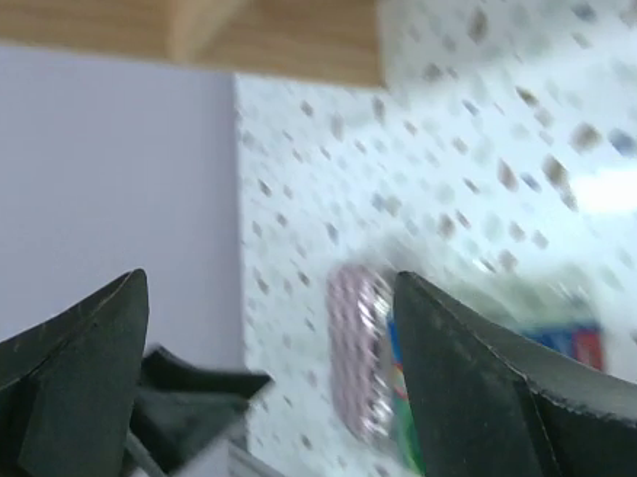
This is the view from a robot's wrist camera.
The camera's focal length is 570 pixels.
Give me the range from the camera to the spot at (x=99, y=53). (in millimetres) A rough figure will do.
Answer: The spot at (x=99, y=53) has a depth from the camera of 422 millimeters.
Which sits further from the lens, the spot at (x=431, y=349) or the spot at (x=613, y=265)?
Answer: Checking the spot at (x=613, y=265) against the spot at (x=431, y=349), the farther from the camera turns out to be the spot at (x=613, y=265).
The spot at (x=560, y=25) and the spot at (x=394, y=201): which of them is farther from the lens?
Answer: For the spot at (x=560, y=25) versus the spot at (x=394, y=201), the deeper object is the spot at (x=394, y=201).
